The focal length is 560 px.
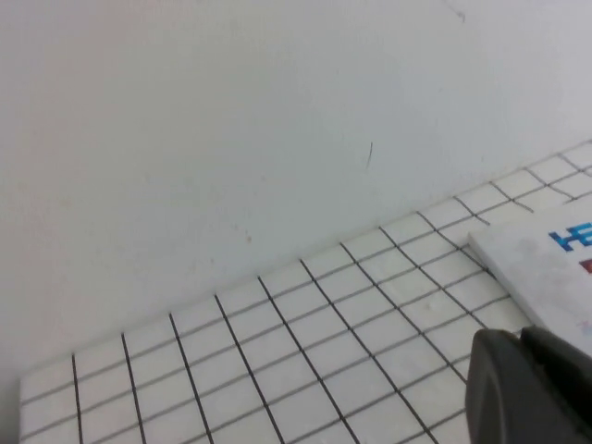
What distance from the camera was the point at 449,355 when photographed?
1.546 feet

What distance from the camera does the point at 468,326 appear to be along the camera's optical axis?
1.620 ft

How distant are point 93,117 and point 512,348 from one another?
40.0 cm

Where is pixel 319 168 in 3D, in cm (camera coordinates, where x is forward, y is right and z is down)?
(55.0, 2.7, -6.0)

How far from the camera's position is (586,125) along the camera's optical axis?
2.210ft

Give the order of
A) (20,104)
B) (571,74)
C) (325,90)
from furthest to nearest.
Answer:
(571,74) → (325,90) → (20,104)

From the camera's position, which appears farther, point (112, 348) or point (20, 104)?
point (112, 348)

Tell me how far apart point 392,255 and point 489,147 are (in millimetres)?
169

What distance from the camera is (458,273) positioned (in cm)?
55.0

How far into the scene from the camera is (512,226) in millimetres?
584

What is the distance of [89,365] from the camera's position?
53.7 centimetres

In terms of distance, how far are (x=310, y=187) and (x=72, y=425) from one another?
0.304 metres

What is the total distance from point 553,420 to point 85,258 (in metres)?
0.473

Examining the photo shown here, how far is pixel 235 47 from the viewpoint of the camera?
17.70 inches

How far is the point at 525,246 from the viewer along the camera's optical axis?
55.4 cm

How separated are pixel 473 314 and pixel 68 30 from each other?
0.400 m

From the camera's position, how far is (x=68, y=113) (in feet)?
1.390

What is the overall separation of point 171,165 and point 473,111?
31.9cm

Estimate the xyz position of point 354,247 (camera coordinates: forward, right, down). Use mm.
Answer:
(612, 69, 20)

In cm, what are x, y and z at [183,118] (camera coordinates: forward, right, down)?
(46.4, -9.0, -9.2)

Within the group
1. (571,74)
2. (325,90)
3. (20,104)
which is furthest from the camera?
(571,74)
